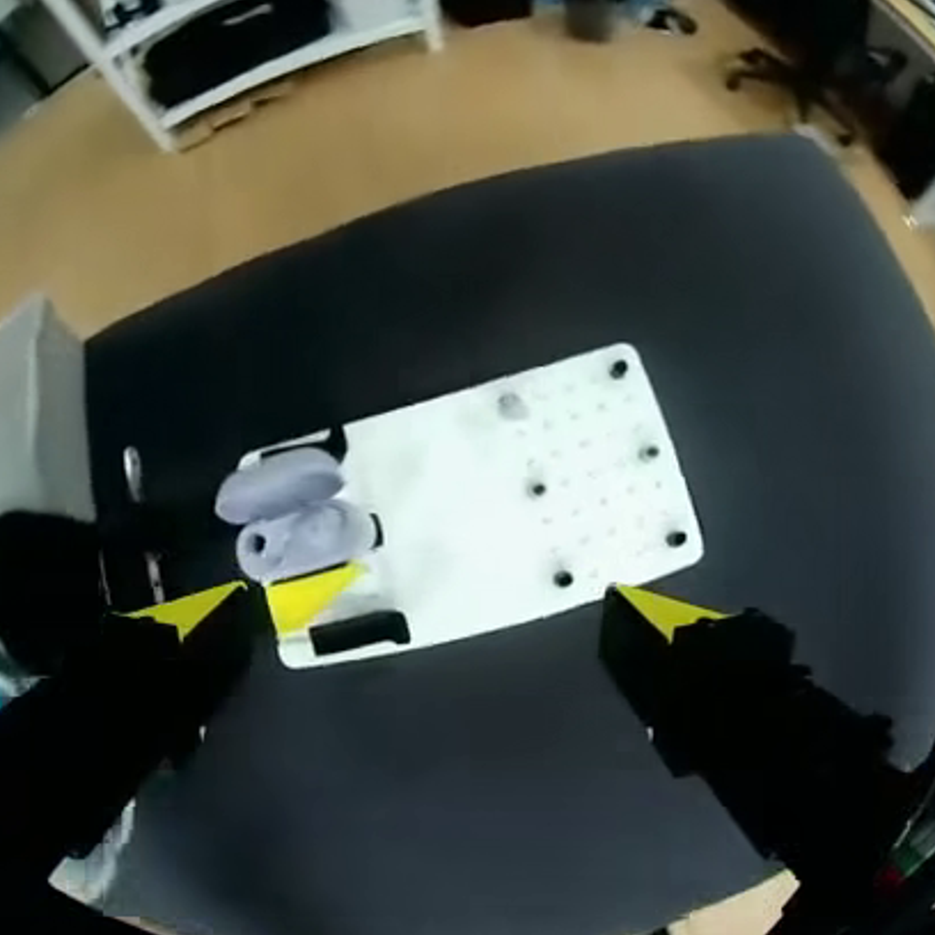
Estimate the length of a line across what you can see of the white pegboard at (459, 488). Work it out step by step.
Real size ≈ 16.1 cm
Edge pixels: (433, 399), (501, 629)
Size in the image = √((501 − 433)² + (629 − 399)²) = 240 px
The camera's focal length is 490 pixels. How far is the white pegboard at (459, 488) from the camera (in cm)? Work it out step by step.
Distance from the camera = focal length × real size ÷ size in the image = 490 × 16.1 ÷ 240 = 32.9 cm
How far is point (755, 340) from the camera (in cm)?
32.4
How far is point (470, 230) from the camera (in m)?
0.374
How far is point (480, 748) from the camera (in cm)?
27.7
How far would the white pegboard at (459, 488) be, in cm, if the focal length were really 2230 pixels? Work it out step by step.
Distance from the camera = focal length × real size ÷ size in the image = 2230 × 16.1 ÷ 240 = 149.6 cm
